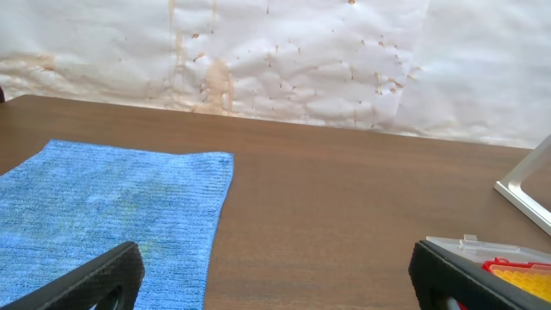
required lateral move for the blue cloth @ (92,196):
Left
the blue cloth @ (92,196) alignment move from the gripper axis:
Left: 23.5 centimeters and down: 12.7 centimeters
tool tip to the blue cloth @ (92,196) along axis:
20.2 centimeters
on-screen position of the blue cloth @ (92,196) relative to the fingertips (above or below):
Above
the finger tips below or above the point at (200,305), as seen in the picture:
Above
